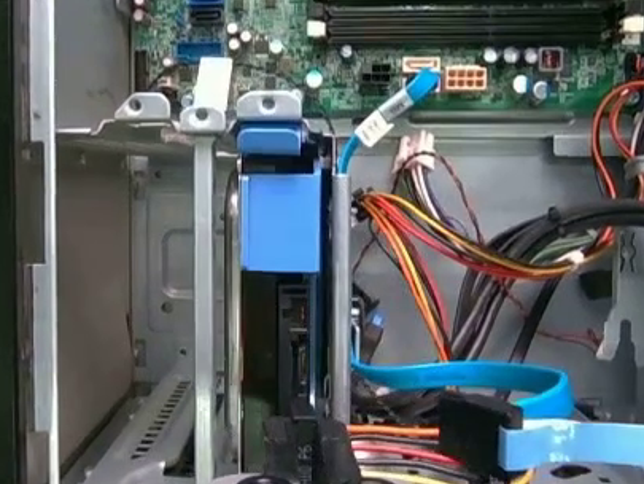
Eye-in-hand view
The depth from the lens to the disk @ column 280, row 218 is 17cm.
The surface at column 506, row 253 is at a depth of 28cm.
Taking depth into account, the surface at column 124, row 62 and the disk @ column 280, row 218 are 18cm apart.
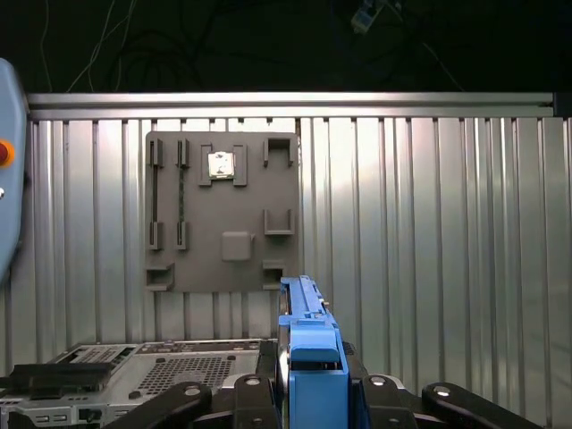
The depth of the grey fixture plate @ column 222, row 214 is 48cm.
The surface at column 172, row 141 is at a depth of 48cm.
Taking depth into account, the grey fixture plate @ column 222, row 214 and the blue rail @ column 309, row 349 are 37cm apart.
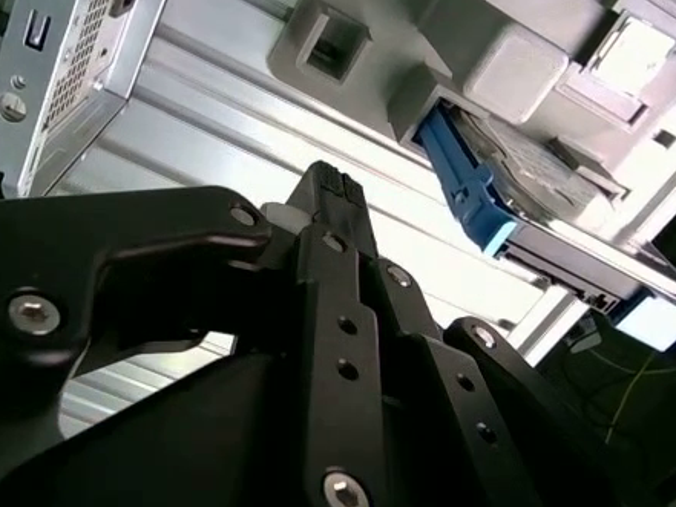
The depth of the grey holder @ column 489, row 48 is 21cm.
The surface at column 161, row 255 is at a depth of 10cm.
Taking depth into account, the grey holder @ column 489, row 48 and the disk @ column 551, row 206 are 7cm apart.
